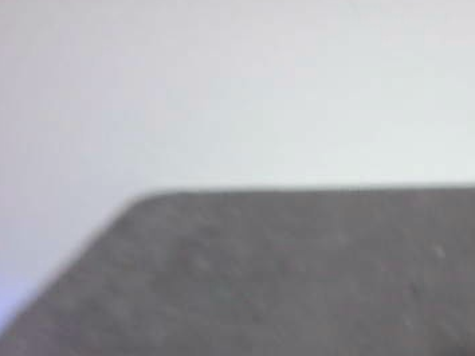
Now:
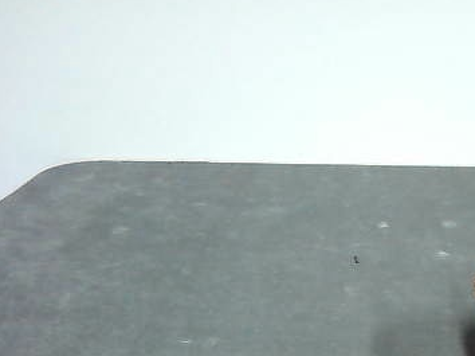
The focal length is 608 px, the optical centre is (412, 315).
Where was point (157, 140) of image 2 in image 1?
[230, 170]
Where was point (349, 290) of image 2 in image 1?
[407, 322]
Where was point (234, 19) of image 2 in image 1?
[299, 57]
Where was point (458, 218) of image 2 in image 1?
out of view
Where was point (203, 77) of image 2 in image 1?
[271, 111]
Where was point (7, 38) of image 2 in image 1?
[95, 83]
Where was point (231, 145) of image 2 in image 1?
[297, 173]
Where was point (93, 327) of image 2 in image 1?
out of view
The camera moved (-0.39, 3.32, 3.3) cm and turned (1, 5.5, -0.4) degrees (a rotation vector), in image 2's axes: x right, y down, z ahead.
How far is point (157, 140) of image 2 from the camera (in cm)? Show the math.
Match in image 1: (230, 170)
Lens distortion: small
Corrected for the turn = (230, 170) rotated by (-1, -5.5, 0.4) degrees = (166, 175)
Parallax in y = 175 - 140 = 35 px
Pixels from centre = 175 - 315 = -140 px
Depth = (focal length · move down - pixels from centre · move ahead) / parallax = (608 · 3.32 - (-140) · 3.3) / 35 = (2018.56 - (-462)) / 35 = 2480.56 / 35 = 70.9 cm
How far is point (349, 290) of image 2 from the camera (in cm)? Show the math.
Match in image 1: (407, 322)
Lens distortion: small
Corrected for the turn = (407, 322) rotated by (-1, -5.5, 0.4) degrees = (348, 332)
Parallax in y = 332 - 290 = 42 px
Pixels from centre = 332 - 315 = 17 px
Depth = (focal length · move down - pixels from centre · move ahead) / parallax = (608 · 3.32 - 17 · 3.3) / 42 = (2018.56 - 56.1) / 42 = 1962.46 / 42 = 46.7 cm
